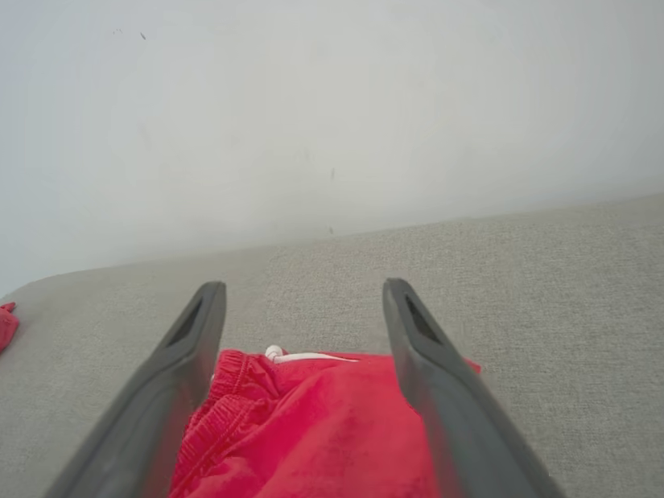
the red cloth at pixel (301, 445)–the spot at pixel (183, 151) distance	53.9 centimeters
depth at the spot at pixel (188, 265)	48.6 centimeters
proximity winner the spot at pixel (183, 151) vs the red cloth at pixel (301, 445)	the red cloth at pixel (301, 445)
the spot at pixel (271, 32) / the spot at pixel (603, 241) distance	42.7 centimeters
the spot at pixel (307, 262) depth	41.7 centimeters
